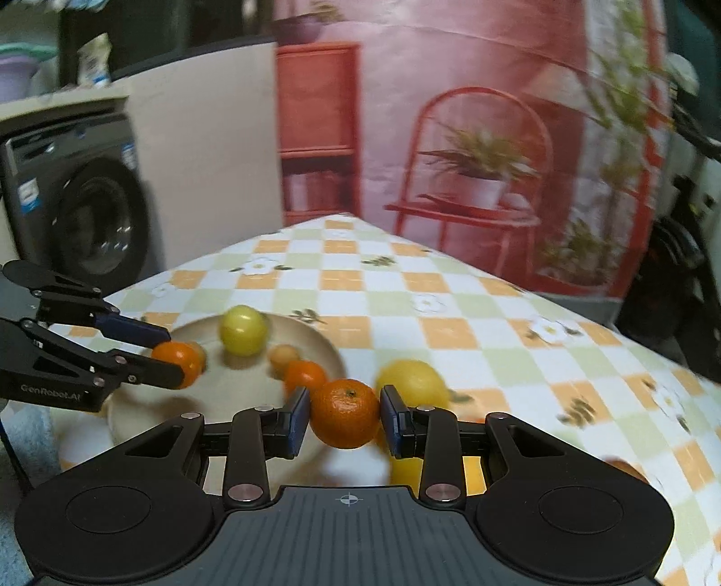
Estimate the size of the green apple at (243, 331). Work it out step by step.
Physical span: about 4.5 cm
Endpoints: (243, 305), (243, 356)
Apparent span = 356 - 305 = 51 px
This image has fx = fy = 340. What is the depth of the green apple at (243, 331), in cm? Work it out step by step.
Depth = focal length * physical span / apparent span = 340 * 4.5 / 51 = 30.0 cm
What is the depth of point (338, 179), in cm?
81.9
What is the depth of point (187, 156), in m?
1.061
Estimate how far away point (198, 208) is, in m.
1.175
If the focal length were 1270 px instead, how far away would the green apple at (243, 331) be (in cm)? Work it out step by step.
Depth = focal length * physical span / apparent span = 1270 * 4.5 / 51 = 112.1 cm
